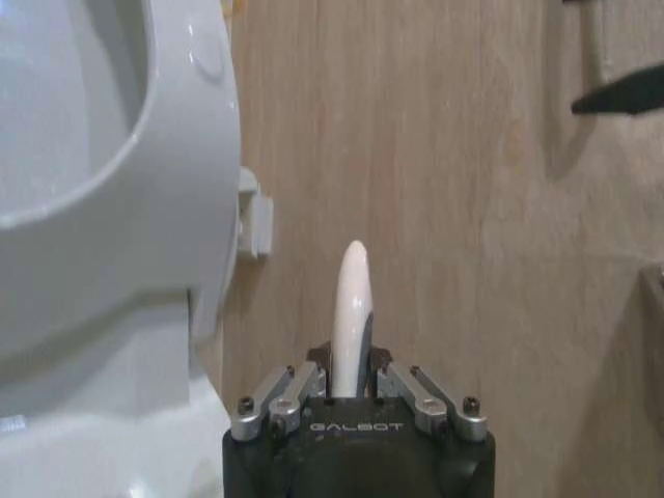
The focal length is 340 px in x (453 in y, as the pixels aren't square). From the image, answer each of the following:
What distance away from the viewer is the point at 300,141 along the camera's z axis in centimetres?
69.8

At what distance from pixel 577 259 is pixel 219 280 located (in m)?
0.438

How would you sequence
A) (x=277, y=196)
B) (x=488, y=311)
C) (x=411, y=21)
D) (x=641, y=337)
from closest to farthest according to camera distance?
(x=641, y=337) < (x=488, y=311) < (x=411, y=21) < (x=277, y=196)

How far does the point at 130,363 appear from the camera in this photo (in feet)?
0.980

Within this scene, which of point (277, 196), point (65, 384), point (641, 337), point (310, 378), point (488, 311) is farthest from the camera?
point (277, 196)

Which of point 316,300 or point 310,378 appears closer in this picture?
point 310,378

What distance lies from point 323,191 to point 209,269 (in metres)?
0.357

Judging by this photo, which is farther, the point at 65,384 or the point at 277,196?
the point at 277,196

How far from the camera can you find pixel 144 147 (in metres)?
0.257

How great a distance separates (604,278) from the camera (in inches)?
16.27

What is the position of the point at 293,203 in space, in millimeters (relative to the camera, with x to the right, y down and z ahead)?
(-88, -74, 698)

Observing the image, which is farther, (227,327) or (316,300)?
(227,327)

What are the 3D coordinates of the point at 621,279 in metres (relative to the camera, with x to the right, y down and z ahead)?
(0.346, 0.025, 0.404)

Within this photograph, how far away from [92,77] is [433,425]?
0.363m

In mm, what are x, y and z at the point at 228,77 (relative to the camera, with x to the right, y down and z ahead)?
(-104, -127, 326)

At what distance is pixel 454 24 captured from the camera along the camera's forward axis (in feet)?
1.766

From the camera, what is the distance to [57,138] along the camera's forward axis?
28.3 centimetres

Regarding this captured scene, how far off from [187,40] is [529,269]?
45.6 centimetres

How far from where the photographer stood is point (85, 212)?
0.231 m

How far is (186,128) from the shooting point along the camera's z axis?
0.282 meters

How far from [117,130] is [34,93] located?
0.059 meters

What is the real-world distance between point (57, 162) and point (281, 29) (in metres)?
0.576

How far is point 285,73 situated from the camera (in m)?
0.731
